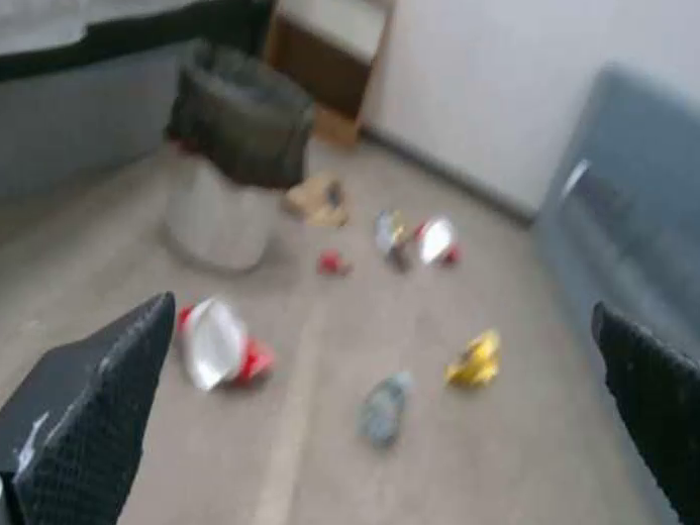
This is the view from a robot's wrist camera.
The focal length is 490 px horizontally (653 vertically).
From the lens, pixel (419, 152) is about 2160 millimetres away.
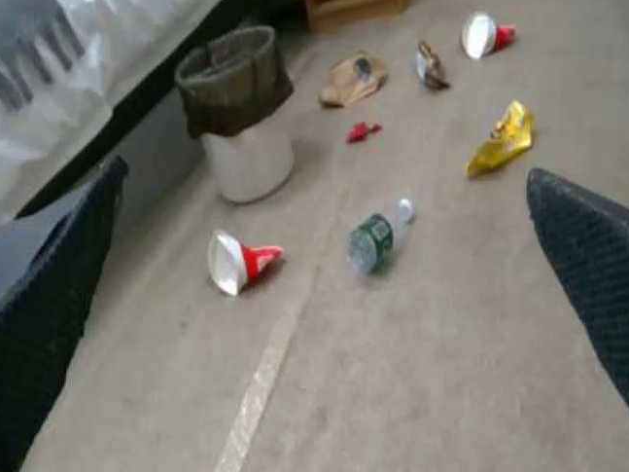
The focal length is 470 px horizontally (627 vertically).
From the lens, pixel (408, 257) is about 859 millimetres away.
